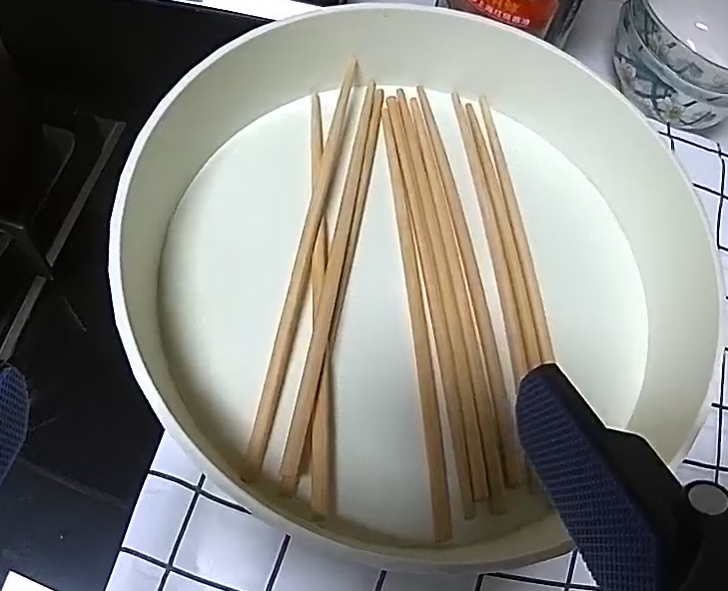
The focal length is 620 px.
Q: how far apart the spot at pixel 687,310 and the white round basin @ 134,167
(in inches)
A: 10.9 inches
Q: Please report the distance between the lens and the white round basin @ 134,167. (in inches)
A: 9.6 inches
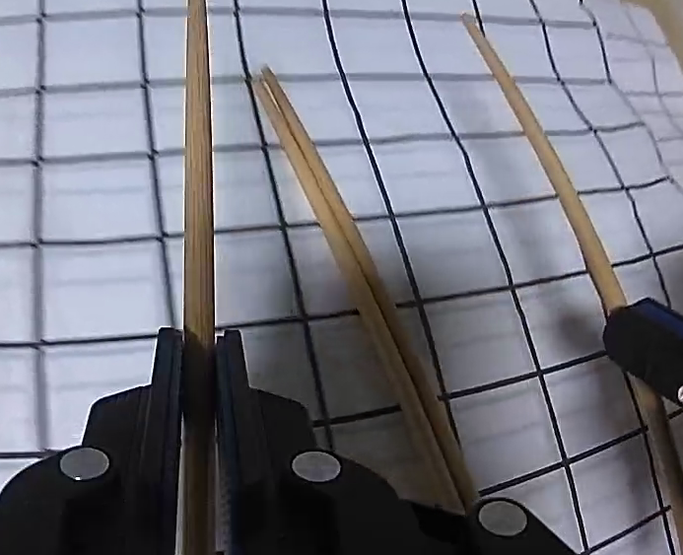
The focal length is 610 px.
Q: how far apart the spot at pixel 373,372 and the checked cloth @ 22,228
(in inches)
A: 5.5 inches
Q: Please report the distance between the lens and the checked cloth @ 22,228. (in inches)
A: 8.0 inches
